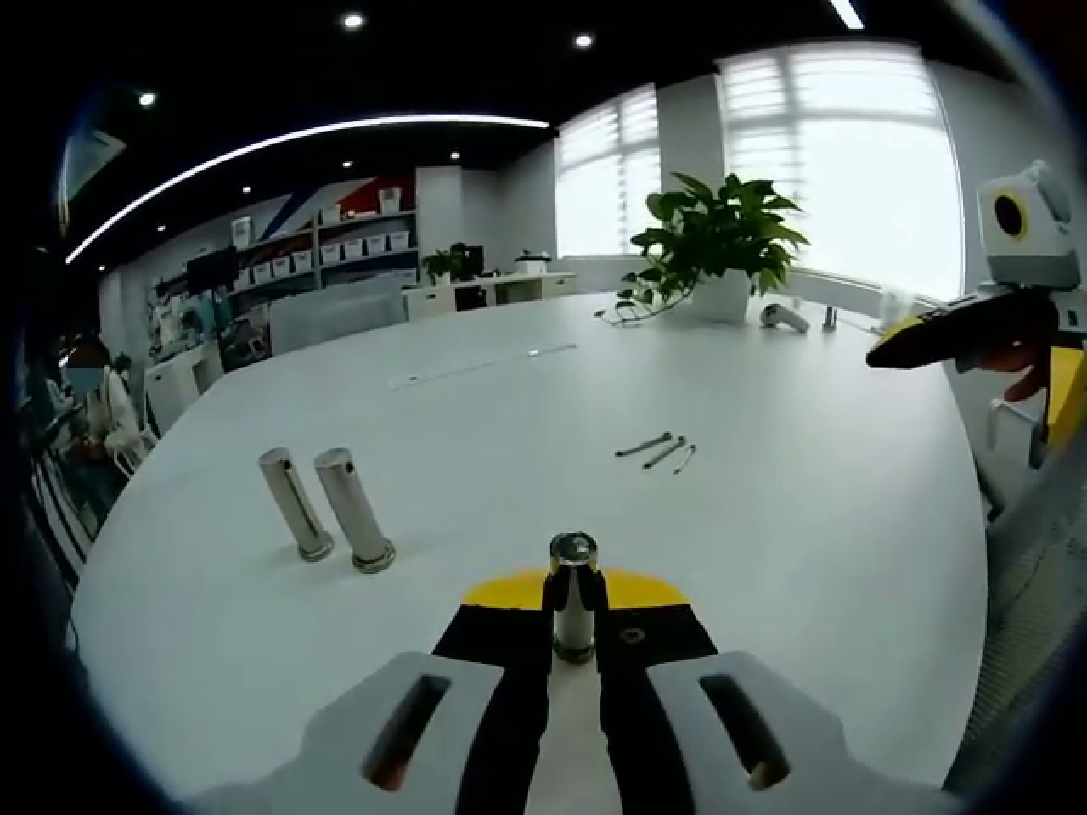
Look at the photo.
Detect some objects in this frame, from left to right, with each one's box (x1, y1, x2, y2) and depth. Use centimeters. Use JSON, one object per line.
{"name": "white storage bin", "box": [292, 250, 313, 272], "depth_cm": 371.3}
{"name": "white storage bin", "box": [343, 239, 363, 260], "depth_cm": 403.2}
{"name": "white storage bin", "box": [379, 187, 401, 214], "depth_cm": 404.3}
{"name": "window blind", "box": [555, 87, 661, 256], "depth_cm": 297.9}
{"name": "green potted plant", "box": [596, 173, 808, 324], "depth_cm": 66.3}

